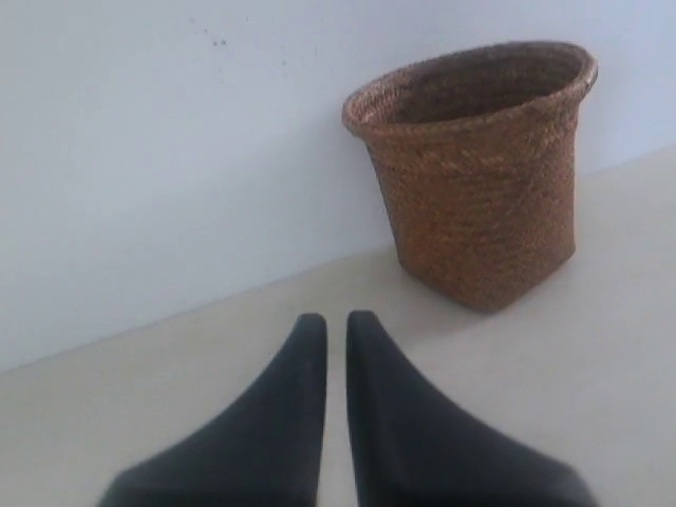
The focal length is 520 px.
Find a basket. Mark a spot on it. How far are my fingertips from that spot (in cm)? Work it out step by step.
Where the fingertips would meet: pixel (343, 368), depth: about 12.0 cm
Basket: pixel (475, 174), depth: about 48.5 cm
Ahead = object depth - fingertip depth = 48.5 - 12.0 = 36.5 cm
Right of the fingertips: about 12.9 cm
Down from the fingertips: about -8.3 cm
Total distance = sqrt(ahead^2 + right^2 + down^2) = sqrt(36.5^2 + 12.9^2 + (-8.3)^2) = 39.6 cm
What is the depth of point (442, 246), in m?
0.552
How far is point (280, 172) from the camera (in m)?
0.670
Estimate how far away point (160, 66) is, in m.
0.584
